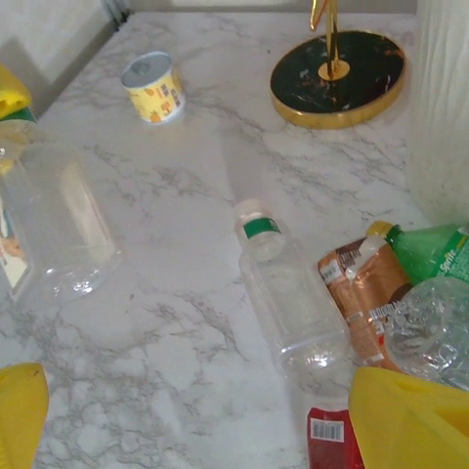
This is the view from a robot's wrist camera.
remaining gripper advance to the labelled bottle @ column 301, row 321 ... 15.5 cm
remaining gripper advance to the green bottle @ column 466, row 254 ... 16.9 cm
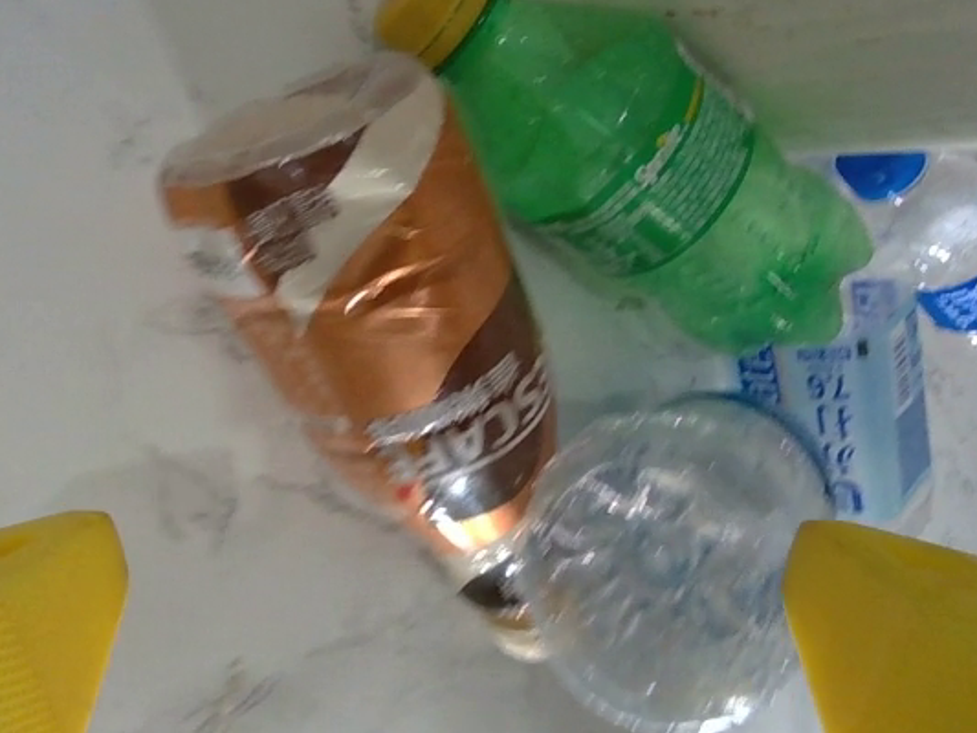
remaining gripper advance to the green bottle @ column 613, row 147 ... 10.1 cm
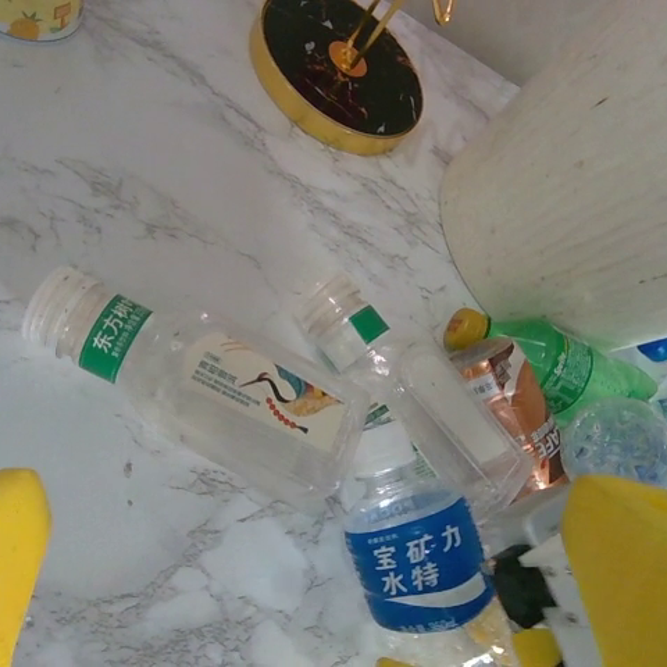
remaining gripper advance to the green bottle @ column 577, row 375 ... 24.3 cm
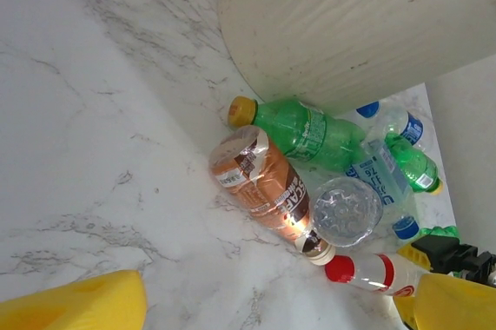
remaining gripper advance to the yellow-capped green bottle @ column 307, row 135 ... 25.5 cm
